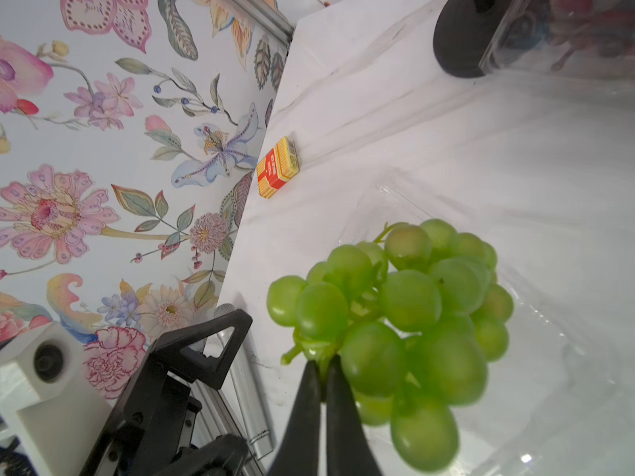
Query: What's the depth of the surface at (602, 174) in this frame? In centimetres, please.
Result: 20.0 cm.
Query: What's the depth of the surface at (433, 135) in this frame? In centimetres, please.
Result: 29.7 cm.
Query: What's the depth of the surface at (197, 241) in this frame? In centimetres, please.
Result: 59.9 cm.
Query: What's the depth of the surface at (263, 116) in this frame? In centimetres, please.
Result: 61.9 cm.
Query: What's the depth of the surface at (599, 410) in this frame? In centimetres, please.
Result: 18.9 cm.
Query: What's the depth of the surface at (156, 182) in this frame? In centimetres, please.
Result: 51.6 cm.
